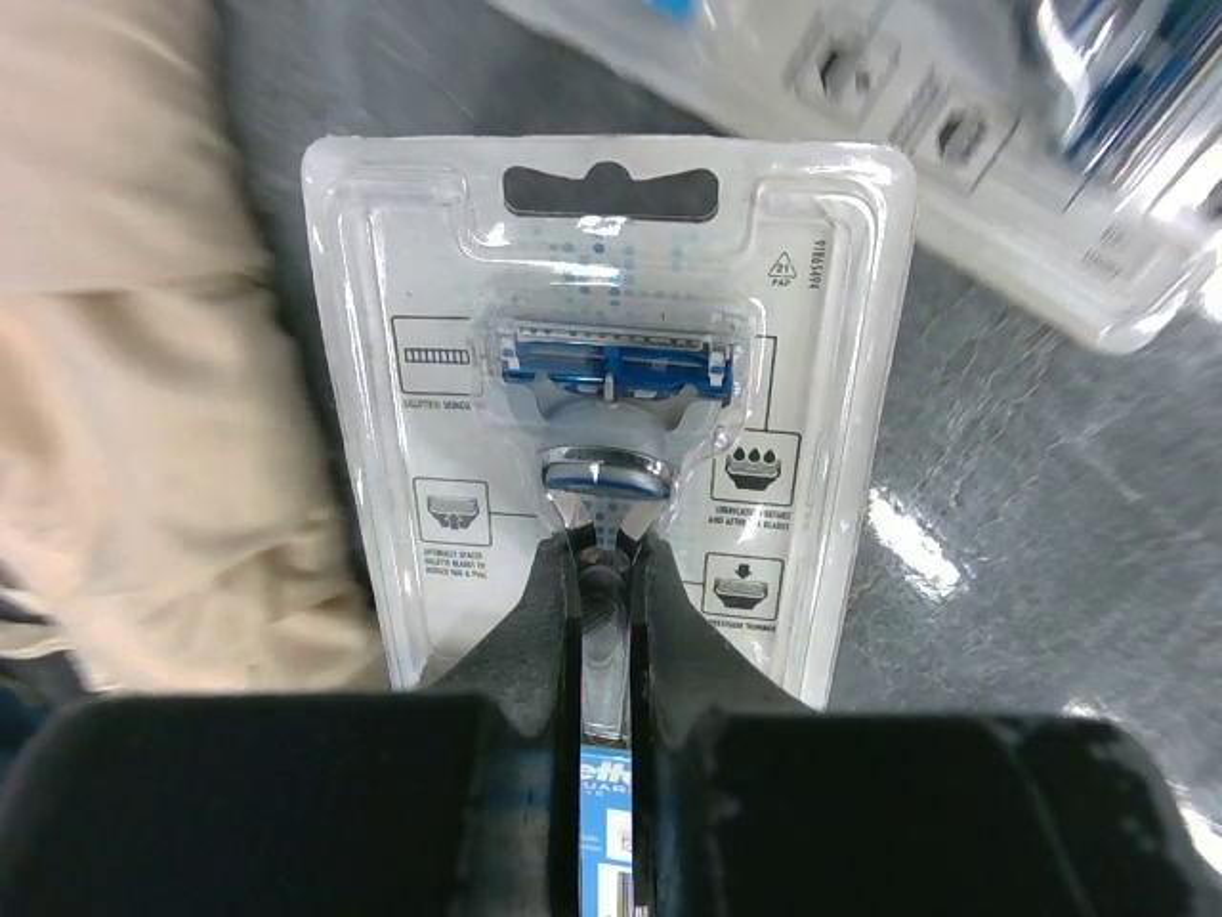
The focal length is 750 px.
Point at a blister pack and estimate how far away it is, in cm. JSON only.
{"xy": [621, 339], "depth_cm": 12.3}
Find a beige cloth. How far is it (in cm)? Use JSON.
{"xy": [172, 516], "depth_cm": 19.8}
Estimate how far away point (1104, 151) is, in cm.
15.1
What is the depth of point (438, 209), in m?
0.117
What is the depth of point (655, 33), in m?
0.162
